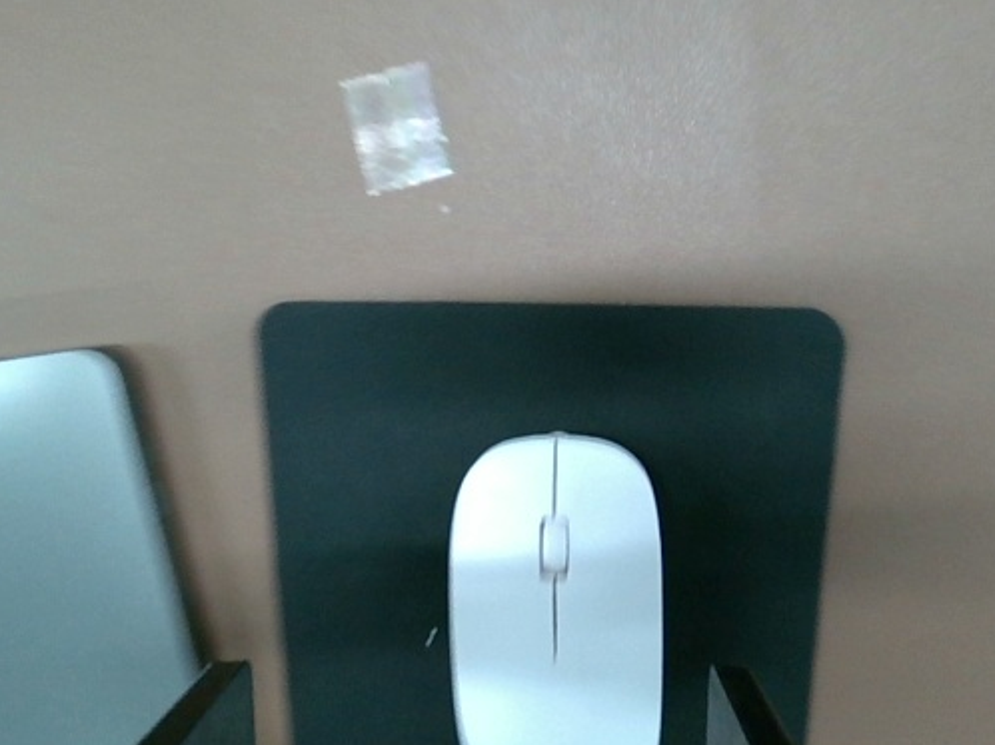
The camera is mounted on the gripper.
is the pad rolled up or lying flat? it's lying flat.
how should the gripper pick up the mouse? grip it gently by its sides
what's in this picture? a white computer mouse sits on a dark mouse pad on a tan surface, with a shiny piece of clear film above it and the corner of a flat silvery object on the left.
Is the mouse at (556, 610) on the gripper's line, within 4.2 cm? yes
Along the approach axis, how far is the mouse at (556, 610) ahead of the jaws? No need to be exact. around 5 cm
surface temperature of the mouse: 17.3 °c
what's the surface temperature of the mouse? the mouse's surface temperature is 17.3 °c.
